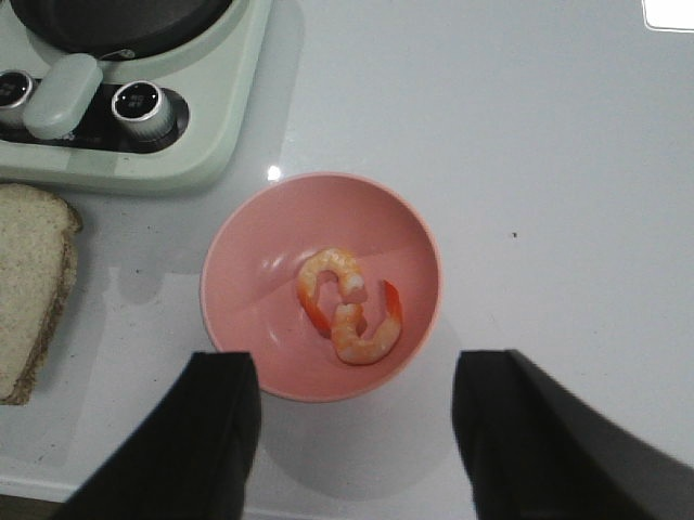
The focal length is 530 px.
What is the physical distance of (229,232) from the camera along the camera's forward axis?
1.025ft

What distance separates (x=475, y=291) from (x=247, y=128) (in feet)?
0.688

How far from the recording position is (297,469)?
31.2 centimetres

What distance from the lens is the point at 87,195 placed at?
0.396 metres

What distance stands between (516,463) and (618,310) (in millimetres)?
294

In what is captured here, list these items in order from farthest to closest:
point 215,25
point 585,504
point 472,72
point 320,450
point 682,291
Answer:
point 472,72
point 215,25
point 682,291
point 320,450
point 585,504

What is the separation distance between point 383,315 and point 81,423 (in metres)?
0.197

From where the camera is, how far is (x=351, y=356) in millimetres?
318

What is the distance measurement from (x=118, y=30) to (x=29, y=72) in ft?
0.220

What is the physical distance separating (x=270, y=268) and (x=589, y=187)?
0.738 ft

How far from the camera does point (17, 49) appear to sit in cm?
37.7

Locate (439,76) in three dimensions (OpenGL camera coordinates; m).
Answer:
(0.075, 0.134, -0.420)

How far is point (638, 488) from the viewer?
67 millimetres

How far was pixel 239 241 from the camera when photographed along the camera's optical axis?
12.57 inches

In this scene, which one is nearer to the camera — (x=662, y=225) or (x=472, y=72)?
(x=662, y=225)

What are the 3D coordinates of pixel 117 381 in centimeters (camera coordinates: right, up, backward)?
(-14.3, -8.5, -34.0)

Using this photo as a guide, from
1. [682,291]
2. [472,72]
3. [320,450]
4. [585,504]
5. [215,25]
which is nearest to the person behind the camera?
[585,504]

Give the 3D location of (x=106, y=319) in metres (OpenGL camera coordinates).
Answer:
(-0.158, -0.048, -0.358)

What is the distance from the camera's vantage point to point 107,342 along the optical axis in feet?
1.152

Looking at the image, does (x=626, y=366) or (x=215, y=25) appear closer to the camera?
(x=626, y=366)

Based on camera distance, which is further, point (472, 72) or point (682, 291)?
point (472, 72)

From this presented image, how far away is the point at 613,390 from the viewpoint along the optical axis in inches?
12.43

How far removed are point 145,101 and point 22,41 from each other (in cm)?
13.1
